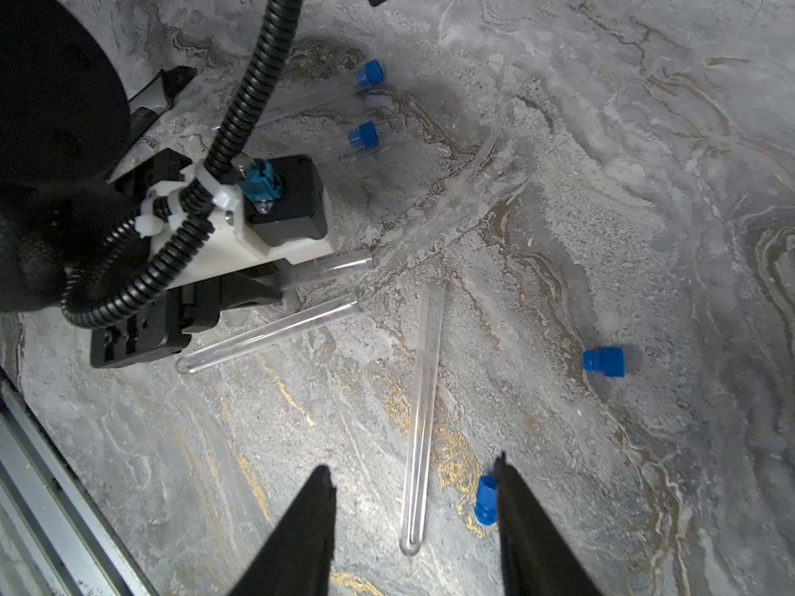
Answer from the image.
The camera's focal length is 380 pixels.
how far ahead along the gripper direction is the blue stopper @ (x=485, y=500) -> 7.5 centimetres
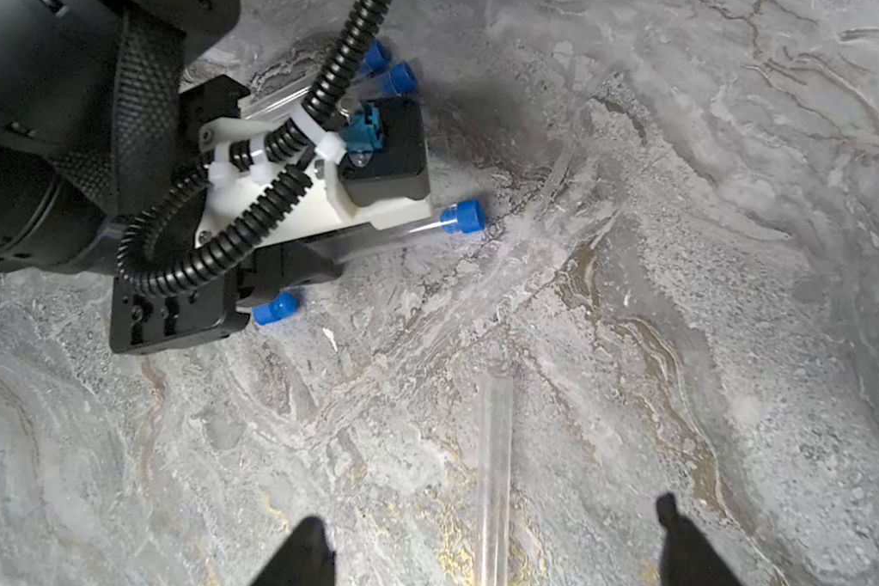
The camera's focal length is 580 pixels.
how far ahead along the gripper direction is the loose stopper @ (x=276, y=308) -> 19.0 centimetres
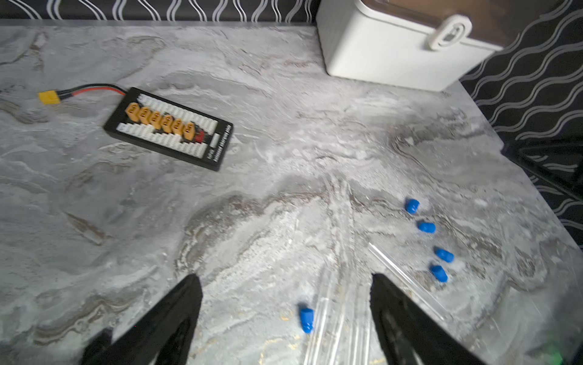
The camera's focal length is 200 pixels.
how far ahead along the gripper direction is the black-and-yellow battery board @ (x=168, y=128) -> 19.8 centimetres
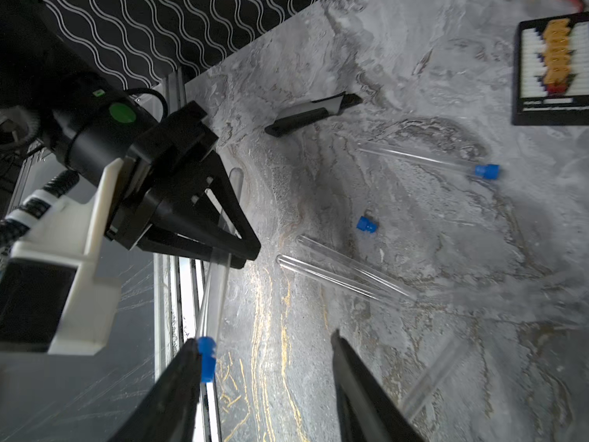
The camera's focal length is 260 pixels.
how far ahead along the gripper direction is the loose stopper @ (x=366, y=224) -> 20.9 centimetres
